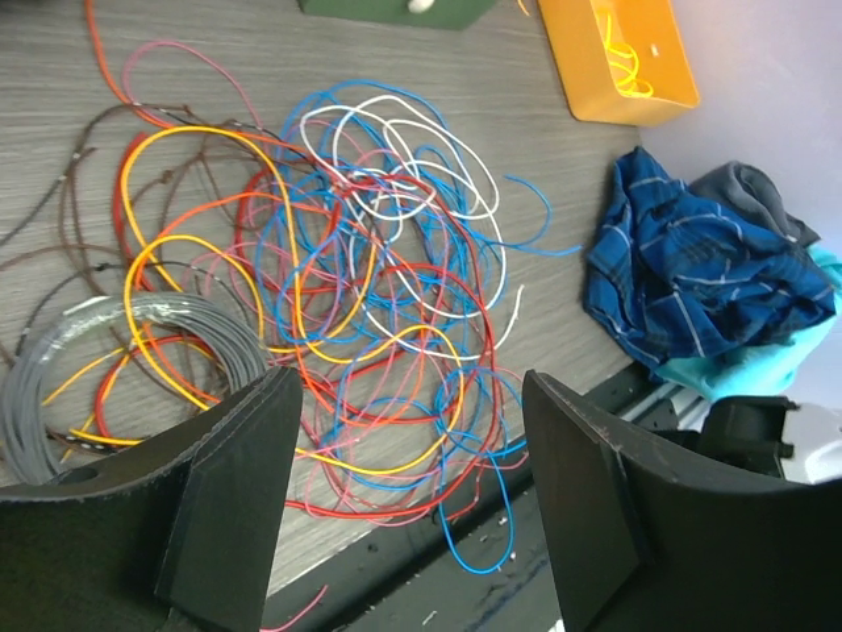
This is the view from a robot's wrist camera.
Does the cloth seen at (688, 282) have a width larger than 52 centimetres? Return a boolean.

False

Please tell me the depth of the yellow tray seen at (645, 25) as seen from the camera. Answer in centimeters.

67.9 centimetres

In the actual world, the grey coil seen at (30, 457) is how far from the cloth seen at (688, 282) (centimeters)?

54.8 centimetres

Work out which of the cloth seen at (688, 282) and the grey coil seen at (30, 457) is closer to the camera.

The grey coil

